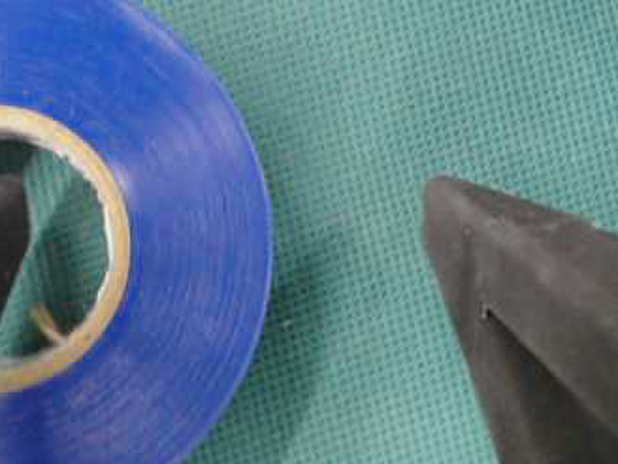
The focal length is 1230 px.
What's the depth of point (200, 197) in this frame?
16.5cm
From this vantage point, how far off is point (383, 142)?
18.6cm
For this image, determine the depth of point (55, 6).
16.4cm
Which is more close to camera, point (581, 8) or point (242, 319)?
point (242, 319)
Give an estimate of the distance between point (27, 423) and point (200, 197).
3.8cm
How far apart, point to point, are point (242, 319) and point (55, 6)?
4.9cm
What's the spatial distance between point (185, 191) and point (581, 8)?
7.1cm
